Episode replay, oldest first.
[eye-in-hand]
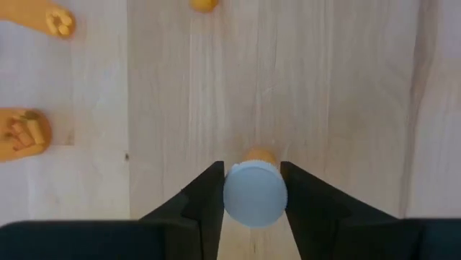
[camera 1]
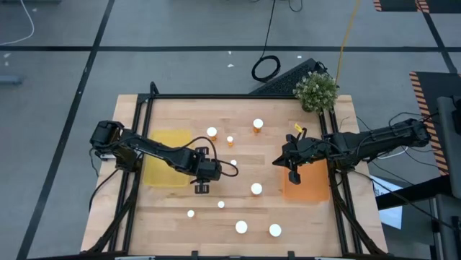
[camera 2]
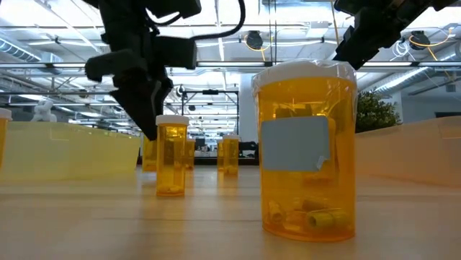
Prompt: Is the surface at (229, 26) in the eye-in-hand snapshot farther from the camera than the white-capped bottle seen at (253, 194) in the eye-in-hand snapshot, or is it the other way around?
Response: surface at (229, 26) in the eye-in-hand snapshot

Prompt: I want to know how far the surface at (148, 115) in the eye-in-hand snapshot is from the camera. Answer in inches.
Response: 6.6

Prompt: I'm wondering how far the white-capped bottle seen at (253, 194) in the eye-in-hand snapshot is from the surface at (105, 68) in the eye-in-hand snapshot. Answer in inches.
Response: 5.8

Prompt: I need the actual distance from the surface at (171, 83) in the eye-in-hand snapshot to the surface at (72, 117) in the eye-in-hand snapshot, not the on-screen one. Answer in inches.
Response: 3.4

